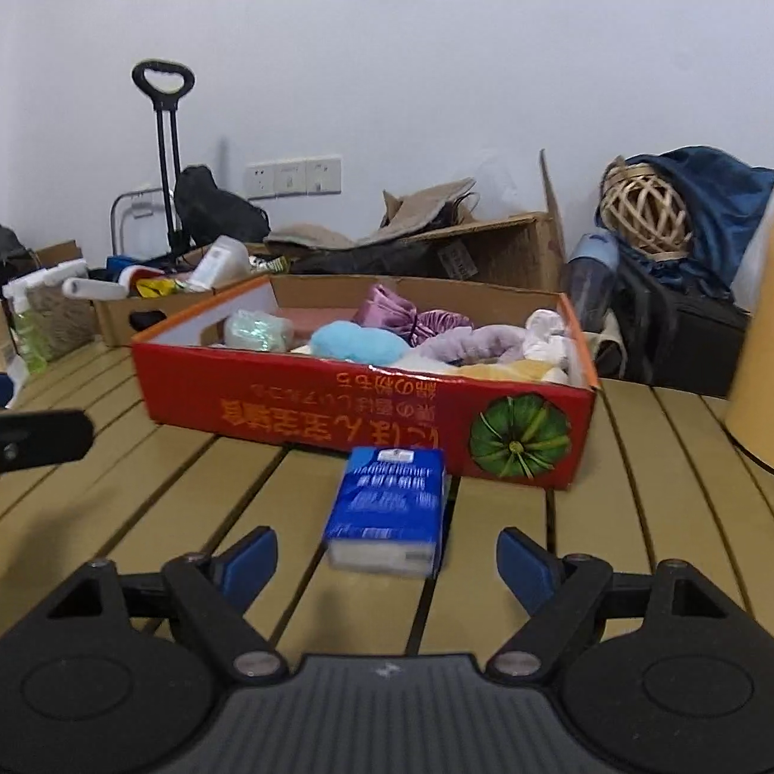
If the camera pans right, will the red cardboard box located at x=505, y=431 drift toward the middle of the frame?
yes
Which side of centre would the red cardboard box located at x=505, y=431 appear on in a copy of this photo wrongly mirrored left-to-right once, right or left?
left
